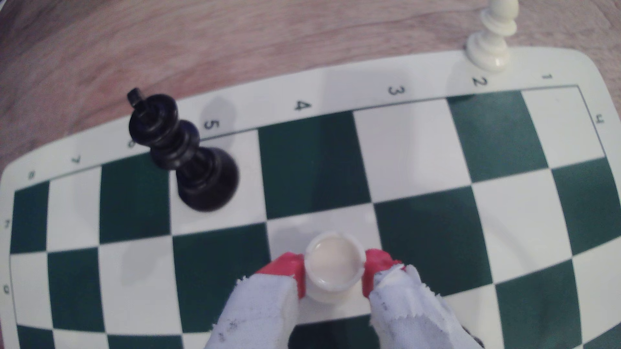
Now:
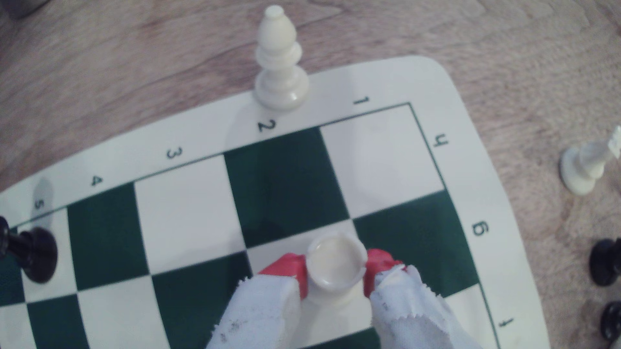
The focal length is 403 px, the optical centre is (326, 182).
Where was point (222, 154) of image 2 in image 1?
[444, 99]
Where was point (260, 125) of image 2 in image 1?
[474, 80]
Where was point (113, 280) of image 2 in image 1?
[322, 208]
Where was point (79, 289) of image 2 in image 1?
[269, 218]
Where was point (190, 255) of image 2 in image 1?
[417, 186]
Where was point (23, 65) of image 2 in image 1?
out of view
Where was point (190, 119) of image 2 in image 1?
[408, 63]
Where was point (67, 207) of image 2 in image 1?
[257, 130]
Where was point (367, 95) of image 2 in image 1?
[551, 73]
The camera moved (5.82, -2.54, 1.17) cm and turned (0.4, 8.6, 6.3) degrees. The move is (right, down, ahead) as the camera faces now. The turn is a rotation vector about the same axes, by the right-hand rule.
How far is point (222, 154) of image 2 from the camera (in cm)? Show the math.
Match in image 1: (444, 99)
Lens distortion: too large to triangulate
Depth ≈ 14.4 cm
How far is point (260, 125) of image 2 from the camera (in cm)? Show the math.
Match in image 1: (474, 80)
Lens distortion: too large to triangulate
Depth ≈ 14.9 cm
